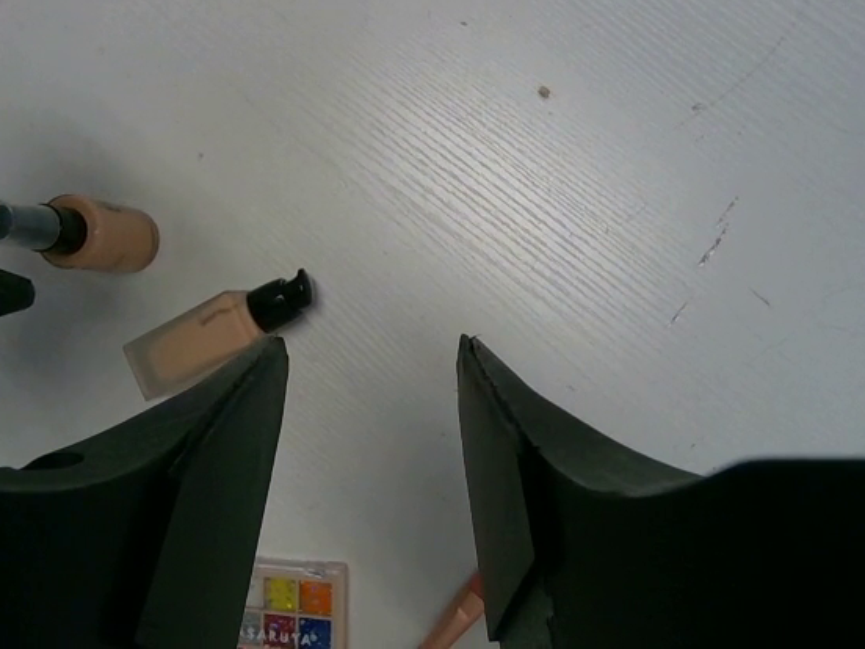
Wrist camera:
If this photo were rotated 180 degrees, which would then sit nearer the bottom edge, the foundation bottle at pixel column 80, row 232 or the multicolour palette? The foundation bottle.
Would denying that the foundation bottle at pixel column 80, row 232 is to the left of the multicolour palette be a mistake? Yes.
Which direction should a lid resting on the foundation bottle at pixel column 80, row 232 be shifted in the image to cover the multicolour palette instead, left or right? Right.
